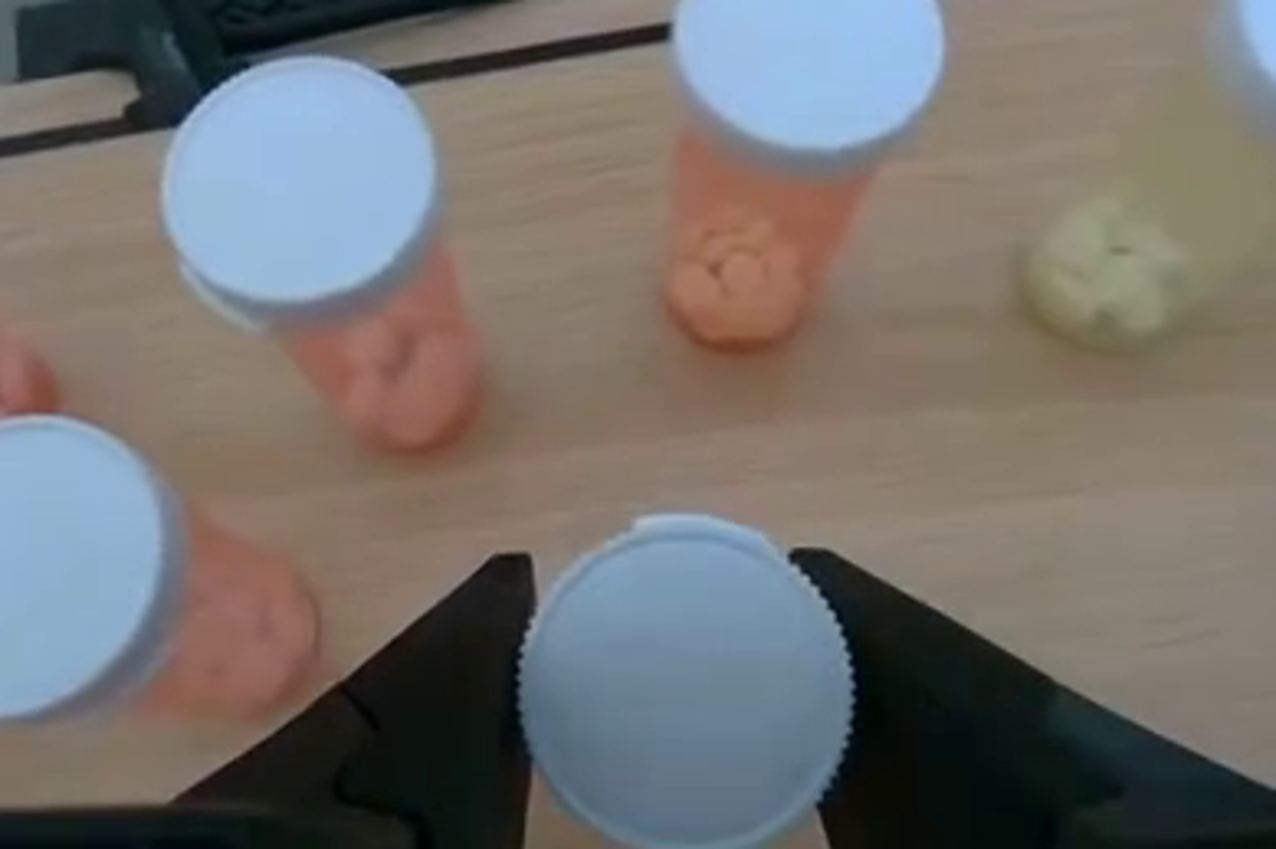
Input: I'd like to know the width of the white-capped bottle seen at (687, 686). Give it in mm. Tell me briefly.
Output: A grasp on the white-capped bottle seen at (687, 686) requires a jaw opening of about 27mm.
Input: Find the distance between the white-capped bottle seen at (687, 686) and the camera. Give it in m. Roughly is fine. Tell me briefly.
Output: Relative to the camera, the white-capped bottle seen at (687, 686) sits at a depth of 0.09m.
